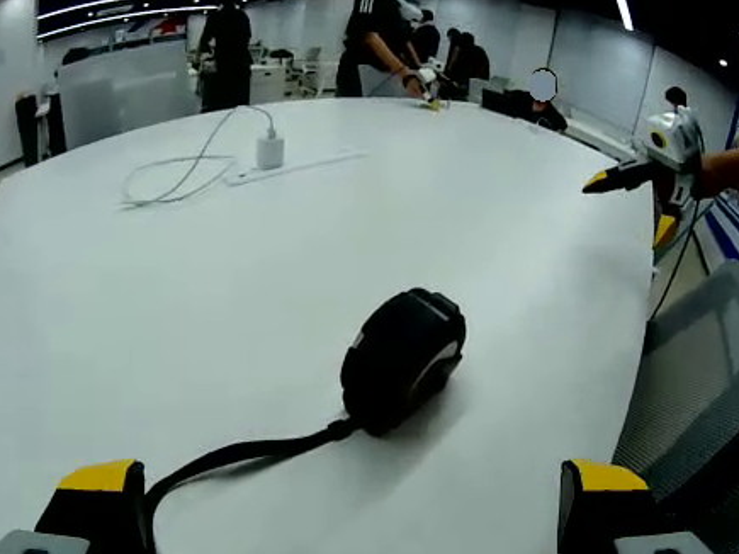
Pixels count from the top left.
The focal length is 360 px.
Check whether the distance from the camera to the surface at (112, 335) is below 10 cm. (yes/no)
No.
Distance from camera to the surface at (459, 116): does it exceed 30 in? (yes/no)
Yes.
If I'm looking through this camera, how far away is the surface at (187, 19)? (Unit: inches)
Roughly 160.5 in from the viewpoint.
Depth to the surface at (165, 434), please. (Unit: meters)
It's 0.193 m away.
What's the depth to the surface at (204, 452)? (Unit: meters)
About 0.189 m.
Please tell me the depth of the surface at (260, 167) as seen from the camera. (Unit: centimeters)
About 56.1 cm.
